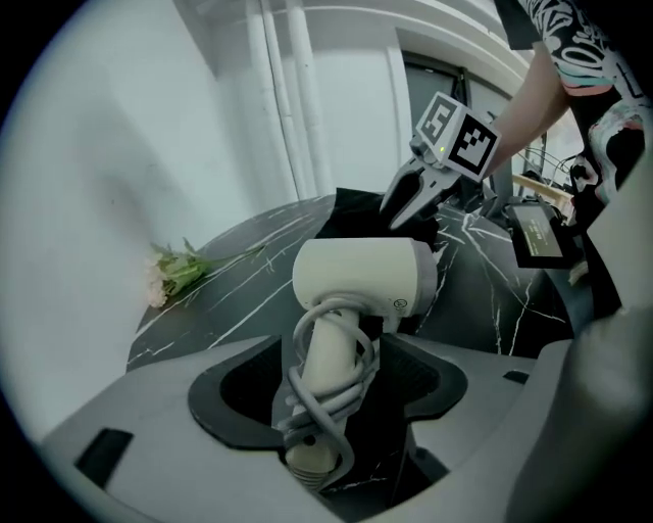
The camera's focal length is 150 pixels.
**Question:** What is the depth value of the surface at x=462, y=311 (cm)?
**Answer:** 12.7 centimeters

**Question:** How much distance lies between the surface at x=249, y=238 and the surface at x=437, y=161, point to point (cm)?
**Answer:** 40.9 centimeters

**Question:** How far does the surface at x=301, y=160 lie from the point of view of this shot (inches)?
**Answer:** 26.1 inches

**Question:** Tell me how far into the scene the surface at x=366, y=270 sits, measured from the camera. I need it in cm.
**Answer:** 10.4 centimeters

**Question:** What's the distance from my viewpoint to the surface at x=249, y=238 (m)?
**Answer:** 0.371 meters

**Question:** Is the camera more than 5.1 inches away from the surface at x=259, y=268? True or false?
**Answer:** true

